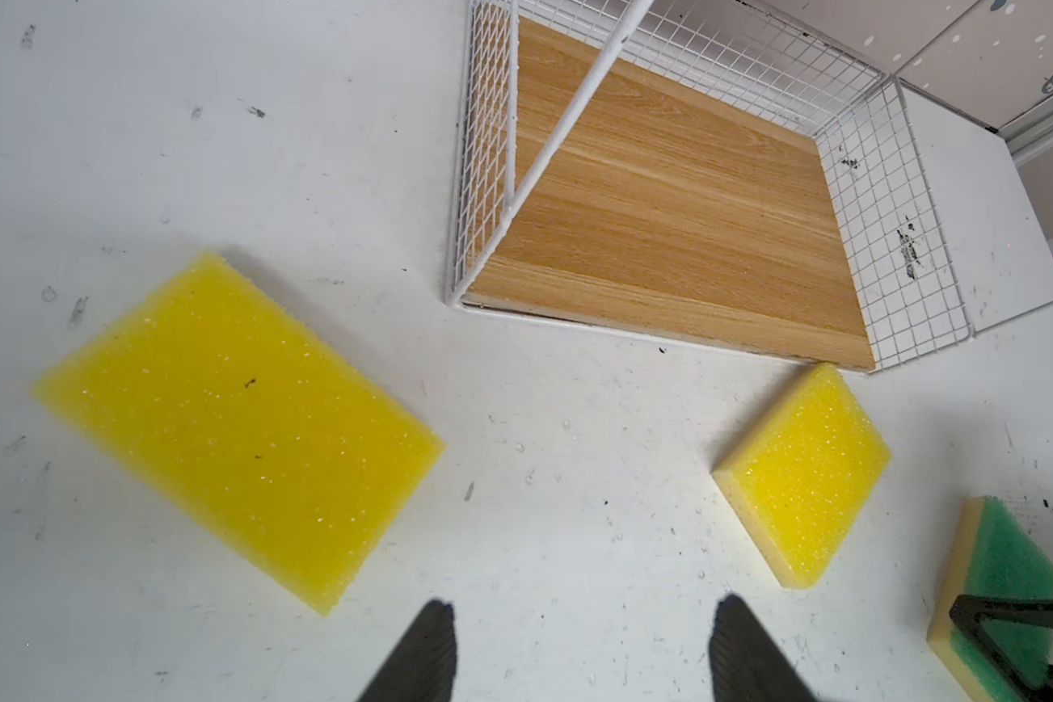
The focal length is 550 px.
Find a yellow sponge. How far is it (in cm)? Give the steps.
Location: (237, 425)
Edges: (118, 320), (388, 527)
Apparent span = √((388 − 118)² + (527 − 320)²) = 340 px
Real span ≈ 11.3 cm
Distance from the camera = focal length × real span ÷ apparent span = 550 × 11.3 ÷ 340 = 18.3 cm
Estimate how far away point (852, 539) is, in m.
0.332
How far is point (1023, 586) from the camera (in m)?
0.348
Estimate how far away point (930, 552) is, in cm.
35.7
